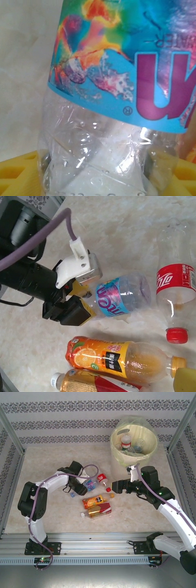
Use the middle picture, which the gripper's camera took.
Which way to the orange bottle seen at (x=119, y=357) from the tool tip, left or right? Right
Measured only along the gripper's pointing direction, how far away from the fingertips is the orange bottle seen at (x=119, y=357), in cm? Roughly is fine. 15 centimetres
